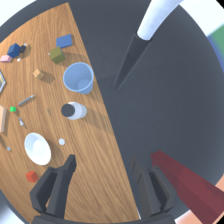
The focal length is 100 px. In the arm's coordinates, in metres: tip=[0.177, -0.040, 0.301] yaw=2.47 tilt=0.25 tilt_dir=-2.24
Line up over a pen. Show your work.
Pen: at (24, 100)
Where the gripper would land: (102, 131)
Gap right in the picture ≈ -0.330 m
Gap up in the picture ≈ 0.118 m
Picture right, in the arm's axes = (cos(yaw), sin(yaw)) = (cos(2.47), sin(2.47)) = (-0.783, 0.622)
Picture up, in the arm's axes = (-sin(yaw), cos(yaw)) = (-0.622, -0.783)
Move = gap right × picture right + gap up × picture up = -0.330 × (-0.783, 0.622) + 0.118 × (-0.622, -0.783) = (0.185, -0.298) m
New position = tip + move = (0.177, -0.040) + (0.185, -0.298) = (0.362, -0.338) m
Length of the move = √(0.185² + (-0.298)²) = 0.351 m
Lined up before moving (within 0.02 m)? 0.351 ≥ 0.02, so no
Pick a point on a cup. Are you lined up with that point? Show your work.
Cup: at (79, 78)
Where the gripper would land: (102, 131)
Gap right in the picture ≈ -0.080 m
Gap up in the picture ≈ 0.182 m
Picture right, in the arm's axes = (cos(yaw), sin(yaw)) = (cos(2.47), sin(2.47)) = (-0.783, 0.622)
Picture up, in the arm's axes = (-sin(yaw), cos(yaw)) = (-0.622, -0.783)
Move = gap right × picture right + gap up × picture up = -0.080 × (-0.783, 0.622) + 0.182 × (-0.622, -0.783) = (-0.051, -0.192) m
New position = tip + move = (0.177, -0.040) + (-0.051, -0.192) = (0.126, -0.232) m
Length of the move = √((-0.051)² + (-0.192)²) = 0.199 m
Lined up (within 0.02 m)? 0.199 ≥ 0.02, so no
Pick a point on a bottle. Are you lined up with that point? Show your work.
Bottle: at (71, 110)
Where the gripper would land: (102, 131)
Gap right in the picture ≈ -0.069 m
Gap up in the picture ≈ 0.071 m
Picture right, in the arm's axes = (cos(yaw), sin(yaw)) = (cos(2.47), sin(2.47)) = (-0.783, 0.622)
Picture up, in the arm's axes = (-sin(yaw), cos(yaw)) = (-0.622, -0.783)
Move = gap right × picture right + gap up × picture up = -0.069 × (-0.783, 0.622) + 0.071 × (-0.622, -0.783) = (0.010, -0.099) m
New position = tip + move = (0.177, -0.040) + (0.010, -0.099) = (0.187, -0.139) m
Length of the move = √(0.010² + (-0.099)²) = 0.100 m
Lined up (within 0.02 m)? 0.100 ≥ 0.02, so no
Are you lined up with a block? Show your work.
Block: at (57, 55)
Where the gripper would land: (102, 131)
Gap right in the picture ≈ -0.166 m
Gap up in the picture ≈ 0.276 m
Picture right, in the arm's axes = (cos(yaw), sin(yaw)) = (cos(2.47), sin(2.47)) = (-0.783, 0.622)
Picture up, in the arm's axes = (-sin(yaw), cos(yaw)) = (-0.622, -0.783)
Move = gap right × picture right + gap up × picture up = -0.166 × (-0.783, 0.622) + 0.276 × (-0.622, -0.783) = (-0.042, -0.319) m
New position = tip + move = (0.177, -0.040) + (-0.042, -0.319) = (0.135, -0.359) m
Length of the move = √((-0.042)² + (-0.319)²) = 0.322 m
Lined up (within 0.02 m)? 0.322 ≥ 0.02, so no
